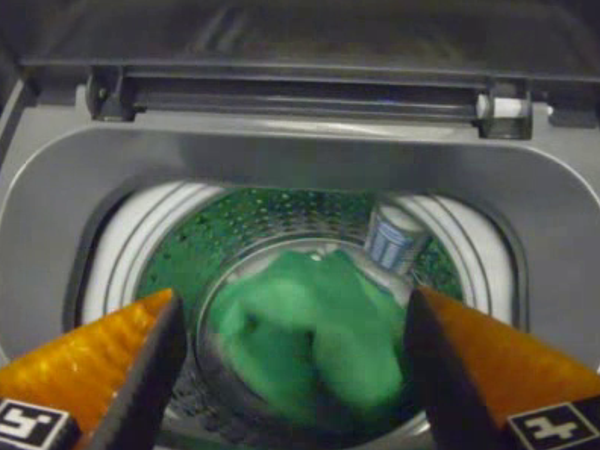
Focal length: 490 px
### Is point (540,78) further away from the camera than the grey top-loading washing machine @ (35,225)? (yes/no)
No.

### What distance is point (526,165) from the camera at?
It's roughly 0.243 meters from the lens.

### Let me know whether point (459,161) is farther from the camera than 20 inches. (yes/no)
No.

